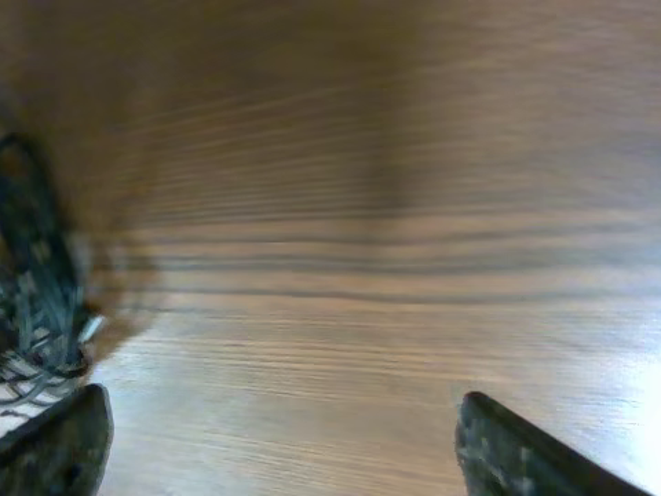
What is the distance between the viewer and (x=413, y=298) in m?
0.15

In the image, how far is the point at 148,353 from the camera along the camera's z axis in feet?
0.63

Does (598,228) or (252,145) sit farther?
(252,145)

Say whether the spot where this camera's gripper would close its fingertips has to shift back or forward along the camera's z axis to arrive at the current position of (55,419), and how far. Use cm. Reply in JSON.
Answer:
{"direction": "back", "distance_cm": 2.4}

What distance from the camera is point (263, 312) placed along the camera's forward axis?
0.544ft

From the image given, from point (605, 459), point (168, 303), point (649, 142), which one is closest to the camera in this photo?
point (649, 142)

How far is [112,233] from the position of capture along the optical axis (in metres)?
0.18

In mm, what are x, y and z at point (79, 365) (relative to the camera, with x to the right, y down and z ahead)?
(-124, 58, 208)

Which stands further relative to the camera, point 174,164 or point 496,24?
point 174,164

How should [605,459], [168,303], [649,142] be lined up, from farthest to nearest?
[168,303] → [605,459] → [649,142]

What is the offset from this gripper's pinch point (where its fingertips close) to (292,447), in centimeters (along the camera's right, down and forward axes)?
(-0.7, 4.8, 9.0)

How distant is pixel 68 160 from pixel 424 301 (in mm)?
148

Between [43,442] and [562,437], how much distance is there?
0.14 metres

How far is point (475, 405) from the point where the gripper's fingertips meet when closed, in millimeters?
38

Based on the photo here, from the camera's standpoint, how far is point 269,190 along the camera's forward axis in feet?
0.49

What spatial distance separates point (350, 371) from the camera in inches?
6.39

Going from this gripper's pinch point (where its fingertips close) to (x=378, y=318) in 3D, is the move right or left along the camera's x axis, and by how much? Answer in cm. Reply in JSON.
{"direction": "right", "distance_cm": 2.5}

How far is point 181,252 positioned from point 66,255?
0.06 meters

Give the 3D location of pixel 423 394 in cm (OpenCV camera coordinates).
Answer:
(3.1, 5.0, 15.6)

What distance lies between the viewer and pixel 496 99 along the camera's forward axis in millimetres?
120

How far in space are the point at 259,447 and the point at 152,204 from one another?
0.367 feet

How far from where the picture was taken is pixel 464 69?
0.393 ft

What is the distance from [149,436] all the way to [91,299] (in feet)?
0.24

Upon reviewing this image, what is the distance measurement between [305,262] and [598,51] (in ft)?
0.32

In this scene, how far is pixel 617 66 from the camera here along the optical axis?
4.35 inches

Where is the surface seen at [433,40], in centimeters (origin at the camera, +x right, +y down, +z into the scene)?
(2.7, -5.4, 12.0)

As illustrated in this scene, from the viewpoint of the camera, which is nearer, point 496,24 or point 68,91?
point 496,24
